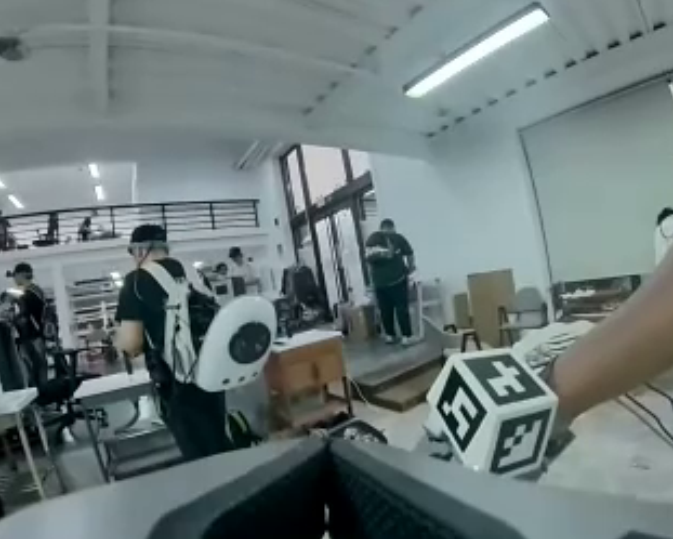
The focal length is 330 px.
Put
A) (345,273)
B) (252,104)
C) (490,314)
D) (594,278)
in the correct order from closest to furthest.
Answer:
(252,104), (594,278), (490,314), (345,273)

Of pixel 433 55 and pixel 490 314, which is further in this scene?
pixel 490 314

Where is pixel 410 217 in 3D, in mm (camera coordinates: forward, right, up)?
(4707, 1074, 764)

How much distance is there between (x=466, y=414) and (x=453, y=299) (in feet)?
14.296

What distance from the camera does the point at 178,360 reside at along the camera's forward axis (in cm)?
118.9

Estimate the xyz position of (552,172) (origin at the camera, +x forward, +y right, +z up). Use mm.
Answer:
(3254, 2422, 1111)

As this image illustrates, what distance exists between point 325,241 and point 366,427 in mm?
4178

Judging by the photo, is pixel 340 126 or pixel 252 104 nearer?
pixel 252 104

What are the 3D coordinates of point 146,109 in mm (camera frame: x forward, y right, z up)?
(2222, -1484, 1284)

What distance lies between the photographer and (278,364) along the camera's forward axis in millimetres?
2349

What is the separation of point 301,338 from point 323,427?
73.2 cm

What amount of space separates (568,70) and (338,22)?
254.0 centimetres

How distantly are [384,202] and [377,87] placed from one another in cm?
232.8

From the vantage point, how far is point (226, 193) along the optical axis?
20.286 ft

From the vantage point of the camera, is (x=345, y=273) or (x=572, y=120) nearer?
(x=572, y=120)

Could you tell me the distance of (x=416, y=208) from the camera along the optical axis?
4.587m

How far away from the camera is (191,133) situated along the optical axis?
2.608 meters

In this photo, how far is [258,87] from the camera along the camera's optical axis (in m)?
2.509

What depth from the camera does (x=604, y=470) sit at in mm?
1252

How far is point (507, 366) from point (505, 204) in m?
3.968

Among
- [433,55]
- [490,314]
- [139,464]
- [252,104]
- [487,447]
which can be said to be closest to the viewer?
[487,447]

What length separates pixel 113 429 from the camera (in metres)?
1.908

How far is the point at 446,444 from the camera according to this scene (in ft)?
0.818
